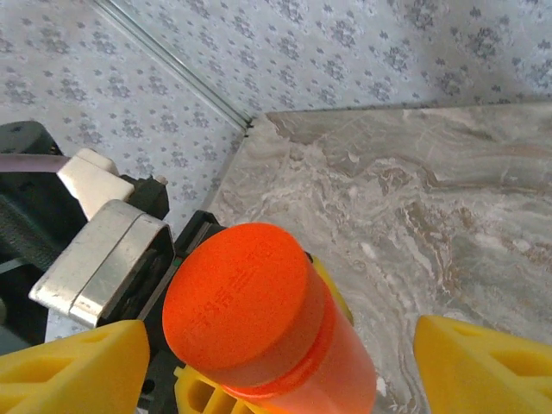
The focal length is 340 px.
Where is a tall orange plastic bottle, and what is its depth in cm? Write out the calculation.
Position in the image: (252, 316)
Endpoints: (209, 377), (332, 298)
Size in pixels = sqrt((332 - 209)**2 + (377 - 298)**2) = 146 px
True size ~ 4.4 cm
Distance from the camera = focal length * true size / size in pixels = 340 * 4.4 / 146 = 10.2 cm
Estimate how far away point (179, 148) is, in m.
0.824
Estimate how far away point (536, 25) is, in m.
0.366
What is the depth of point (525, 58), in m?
0.406
